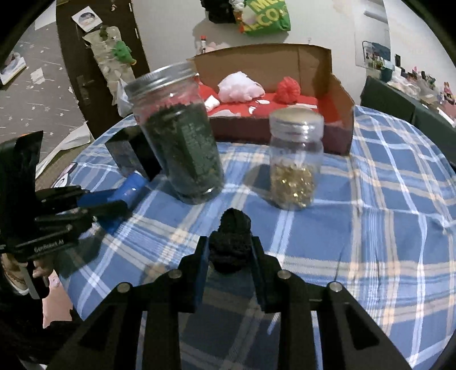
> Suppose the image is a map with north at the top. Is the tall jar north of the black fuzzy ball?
yes
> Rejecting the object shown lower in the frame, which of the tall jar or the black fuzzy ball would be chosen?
the tall jar
